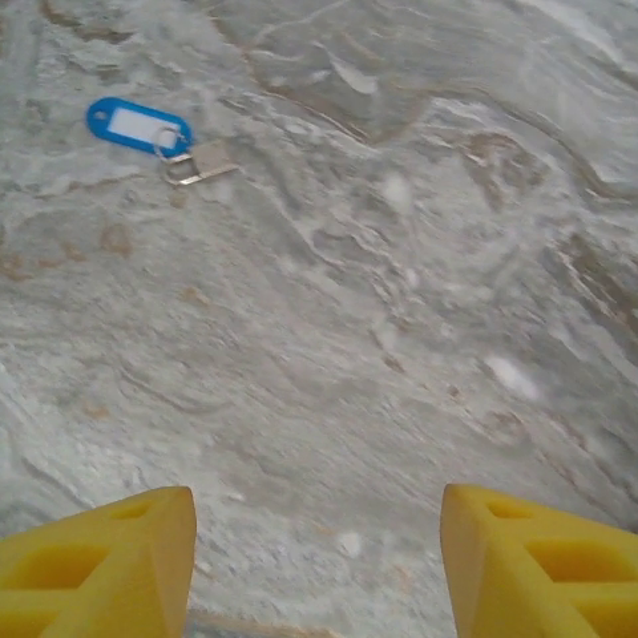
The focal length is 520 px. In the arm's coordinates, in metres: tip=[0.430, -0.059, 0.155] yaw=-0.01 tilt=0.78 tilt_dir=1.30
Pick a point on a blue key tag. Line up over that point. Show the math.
Blue key tag: pixel (140, 126)
Spot straight below the gripper: (237, 497)
Gap right in the image ≈ -0.054 m
Gap up in the image ≈ 0.167 m
Image right, in the arm's axes = (cos(yaw), sin(yaw)) = (cos(-0.01), sin(-0.01)) = (1.000, -0.010)
Image up, in the arm's axes = (-sin(yaw), cos(yaw)) = (0.010, 1.000)
Move = gap right × image right + gap up × image up = -0.054 × (1.000, -0.010) + 0.167 × (0.010, 1.000) = (-0.052, 0.168) m
Goal = tip + move = (0.430, -0.059) + (-0.052, 0.168) = (0.378, 0.109) m
Distance to move = √((-0.052)² + 0.168²) = 0.176 m
Lined up before moving (within 0.02 m)? 0.176 ≥ 0.02, so no
